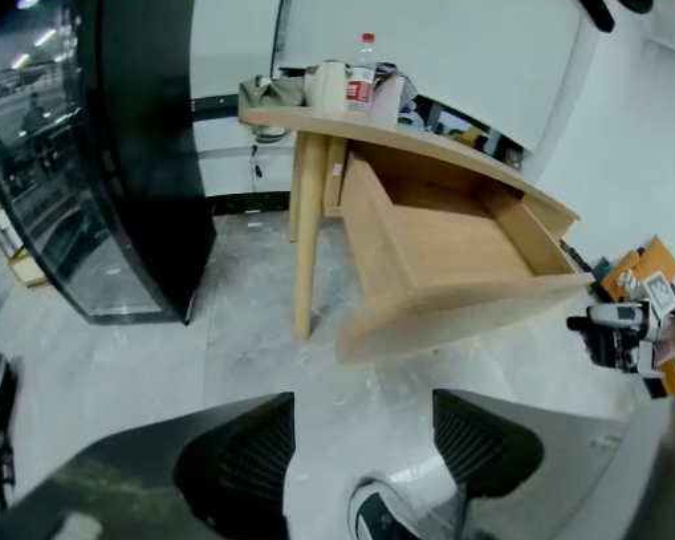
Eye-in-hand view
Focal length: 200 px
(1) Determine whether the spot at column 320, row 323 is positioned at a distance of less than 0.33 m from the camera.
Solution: no
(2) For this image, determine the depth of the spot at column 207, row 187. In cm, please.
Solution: 75.8 cm
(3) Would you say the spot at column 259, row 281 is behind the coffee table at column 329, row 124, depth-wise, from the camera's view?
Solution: yes
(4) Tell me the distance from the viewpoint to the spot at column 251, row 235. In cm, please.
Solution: 77.8 cm
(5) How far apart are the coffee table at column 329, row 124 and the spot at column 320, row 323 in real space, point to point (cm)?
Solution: 45.1 cm
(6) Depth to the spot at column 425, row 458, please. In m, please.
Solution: 0.292 m
